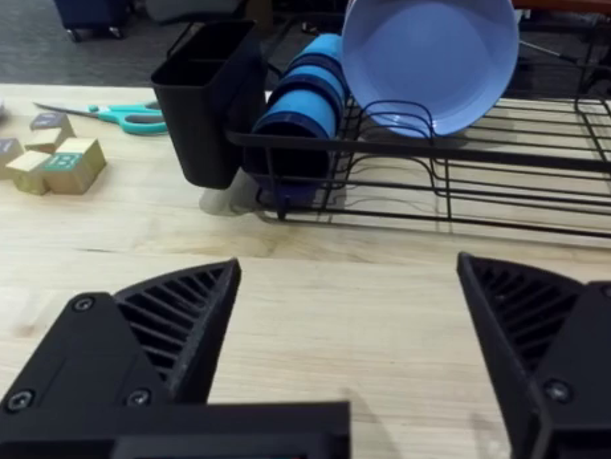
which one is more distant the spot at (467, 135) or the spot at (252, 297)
spot at (467, 135)

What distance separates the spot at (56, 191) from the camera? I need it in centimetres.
49.5

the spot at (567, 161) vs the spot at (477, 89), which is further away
spot at (477, 89)

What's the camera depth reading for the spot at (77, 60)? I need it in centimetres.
317.0

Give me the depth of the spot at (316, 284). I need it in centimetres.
38.5

